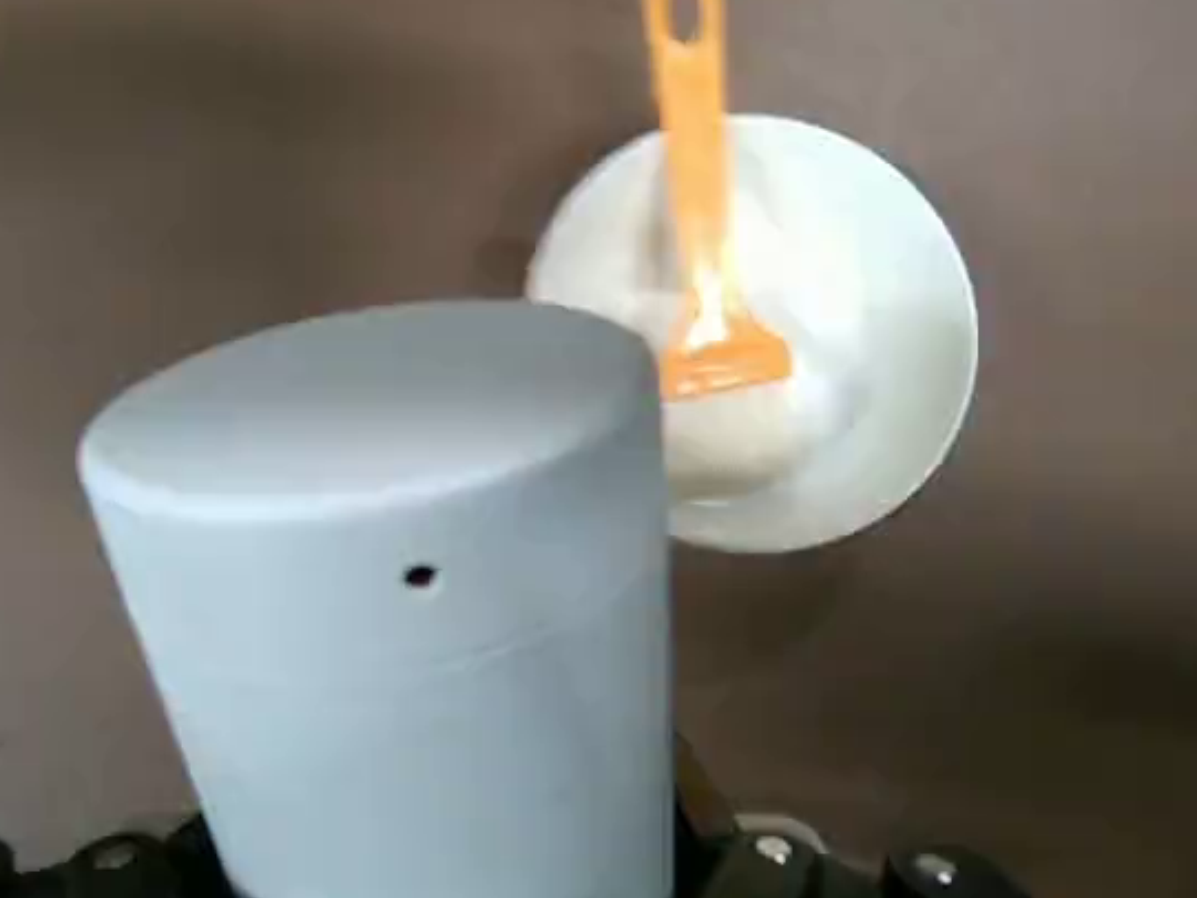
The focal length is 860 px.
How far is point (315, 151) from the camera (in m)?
0.279
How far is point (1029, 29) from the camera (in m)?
0.289
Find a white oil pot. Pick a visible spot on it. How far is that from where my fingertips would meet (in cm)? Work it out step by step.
Where the fingertips would meet: at (494, 755), depth: about 15.6 cm
White oil pot: at (412, 620), depth: about 6.9 cm
Forward = object depth - fingertip depth = 6.9 - 15.6 = -8.7 cm
Right of the fingertips: about -0.2 cm
Down from the fingertips: about -3.9 cm
Total distance = sqrt(forward^2 + right^2 + down^2) = sqrt((-8.7)^2 + (-0.2)^2 + (-3.9)^2) = 9.5 cm
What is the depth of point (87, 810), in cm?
25.0
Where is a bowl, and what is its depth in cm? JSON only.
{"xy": [826, 348], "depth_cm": 23.9}
